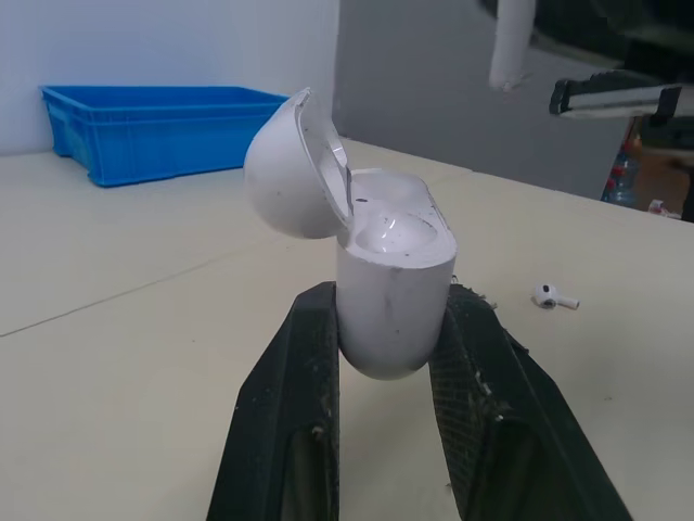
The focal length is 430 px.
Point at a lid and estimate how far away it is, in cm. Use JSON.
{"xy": [295, 167], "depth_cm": 6.5}
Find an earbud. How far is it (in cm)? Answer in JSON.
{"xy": [548, 297], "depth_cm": 29.0}
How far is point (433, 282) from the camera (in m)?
0.07
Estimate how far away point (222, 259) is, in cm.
32.7
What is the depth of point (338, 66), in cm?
83.8
